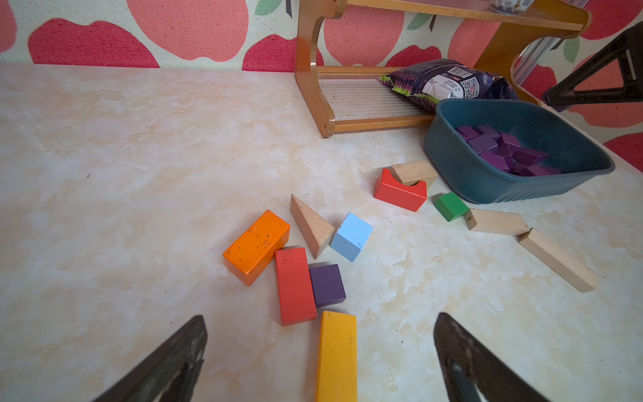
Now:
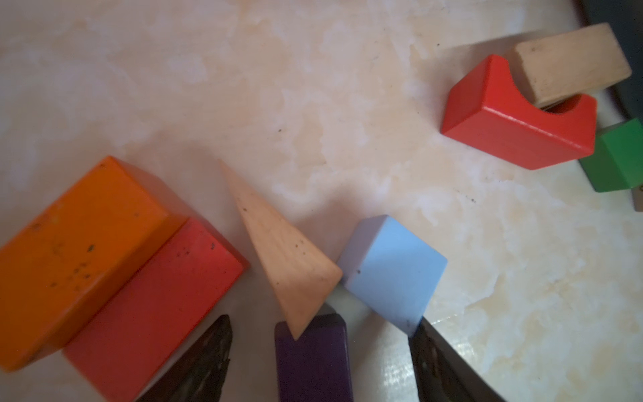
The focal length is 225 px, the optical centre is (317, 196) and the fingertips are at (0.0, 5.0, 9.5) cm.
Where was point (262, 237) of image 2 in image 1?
[307, 215]
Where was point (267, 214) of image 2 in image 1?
[308, 209]
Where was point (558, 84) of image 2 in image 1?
[409, 176]
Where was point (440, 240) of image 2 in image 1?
[378, 237]
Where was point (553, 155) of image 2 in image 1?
[416, 202]
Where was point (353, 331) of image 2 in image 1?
[341, 268]
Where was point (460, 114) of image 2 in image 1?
[377, 188]
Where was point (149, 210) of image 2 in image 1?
[284, 223]
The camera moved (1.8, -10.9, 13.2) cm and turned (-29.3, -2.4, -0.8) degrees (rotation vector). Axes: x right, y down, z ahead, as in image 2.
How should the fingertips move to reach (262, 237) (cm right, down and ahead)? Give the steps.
Same point in image 1: (307, 215)
Lens distortion: small
Without the rotation = (307, 215) rotated by (29.3, 2.4, 0.8) degrees = (317, 94)
Disparity in y = 94 − 237 = -143 px
Pixels from centre = 94 − 196 = -102 px
Depth = (focal length × move down − pixels from centre × move ahead) / disparity = (225 × (-10.9) − (-102) × 13.2) / (-143) = (-2452.5 − (-1346.4)) / (-143) = -1106.1 / (-143) = 7.7 cm
Right of the camera = (x − centre x) × depth / focal length = (262 − 317) × 7.7 / 225 = -1.9 cm
Down from the camera = (y − centre y) × depth / focal length = (237 − 196) × 7.7 / 225 = 1.4 cm
From the fingertips = (right, down, depth) − fingertips = (-1.9, 1.4, 7.7) − (0.0, 5.0, 9.5) = (-1.9, -3.6, -1.8) cm
Would the fingertips close on that exact spot? no
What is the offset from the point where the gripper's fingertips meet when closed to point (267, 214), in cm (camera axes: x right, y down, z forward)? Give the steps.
Same point in image 1: (308, 209)
Lens distortion: small
Without the rotation = (308, 209) rotated by (29.3, 2.4, 0.8) degrees = (318, 86)
Disparity in y = 86 − 214 = -128 px
Pixels from centre = 86 − 196 = -110 px
Depth = (focal length × move down − pixels from centre × move ahead) / disparity = (225 × (-10.9) − (-110) × 13.2) / (-128) = (-2452.5 − (-1452)) / (-128) = -1000.5 / (-128) = 7.8 cm
Right of the camera = (x − centre x) × depth / focal length = (267 − 317) × 7.8 / 225 = -1.7 cm
Down from the camera = (y − centre y) × depth / focal length = (214 − 196) × 7.8 / 225 = 0.6 cm
From the fingertips = (right, down, depth) − fingertips = (-1.7, 0.6, 7.8) − (0.0, 5.0, 9.5) = (-1.7, -4.4, -1.7) cm
Would the fingertips close on that exact spot? no
